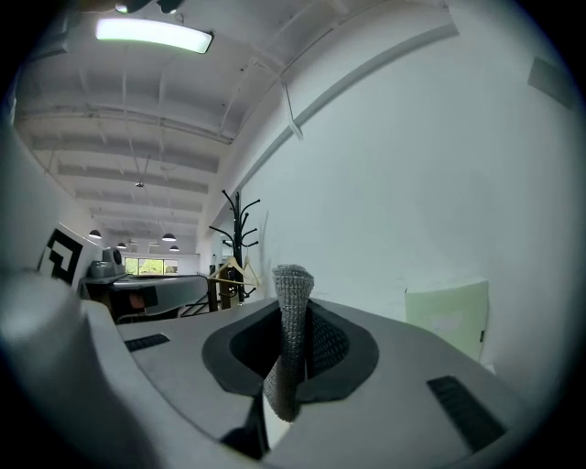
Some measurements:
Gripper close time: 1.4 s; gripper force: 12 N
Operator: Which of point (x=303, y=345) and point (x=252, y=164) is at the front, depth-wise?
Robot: point (x=303, y=345)
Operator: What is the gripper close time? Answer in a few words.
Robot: 1.4 s
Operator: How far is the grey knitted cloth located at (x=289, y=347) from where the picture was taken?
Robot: approximately 81 millimeters
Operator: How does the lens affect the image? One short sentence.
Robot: The wide-angle lens curves straight lines and darkens the corners.
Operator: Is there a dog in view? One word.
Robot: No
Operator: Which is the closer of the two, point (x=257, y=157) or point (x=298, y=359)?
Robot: point (x=298, y=359)
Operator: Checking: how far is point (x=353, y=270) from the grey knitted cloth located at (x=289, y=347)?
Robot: approximately 529 millimeters
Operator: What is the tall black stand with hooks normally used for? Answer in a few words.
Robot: Hanging coats and hats
